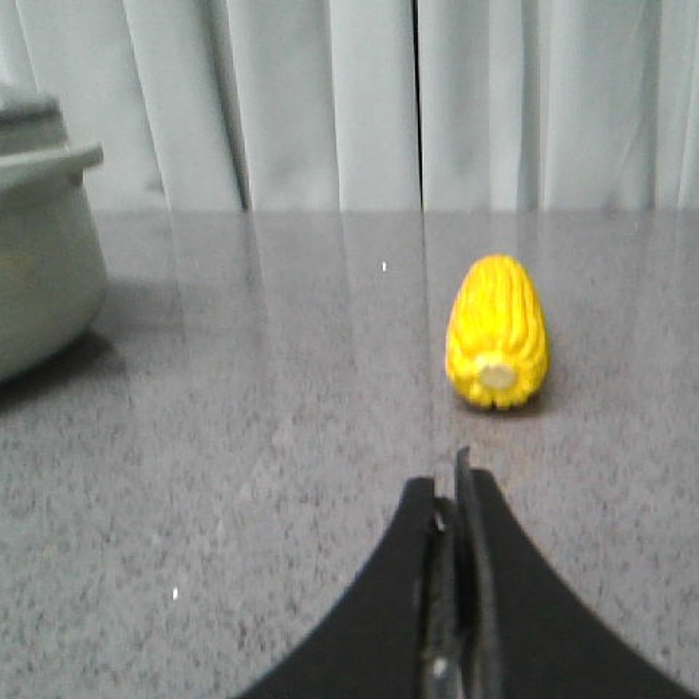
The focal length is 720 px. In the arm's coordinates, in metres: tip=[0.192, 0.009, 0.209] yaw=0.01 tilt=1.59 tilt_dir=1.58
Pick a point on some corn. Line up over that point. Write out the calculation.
Corn: at (497, 332)
Going straight down, the gripper lands: below the picture
Error right in the picture ≈ 0.019 m
Error up in the picture ≈ 0.224 m
Picture right, in the arm's axes = (cos(yaw), sin(yaw)) = (cos(0.01), sin(0.01)) = (1.000, 0.010)
Picture up, in the arm's axes = (-sin(yaw), cos(yaw)) = (-0.010, 1.000)
Move = error right * picture right + error up * picture up = 0.019 * (1.000, 0.010) + 0.224 * (-0.010, 1.000) = (0.017, 0.224) m
New position = tip + move = (0.192, 0.009) + (0.017, 0.224) = (0.209, 0.233) m
Distance to move = sqrt(0.017^2 + 0.224^2) = 0.225 m
Lined up before moving (within 0.02 m)? 0.225 >= 0.02, so no
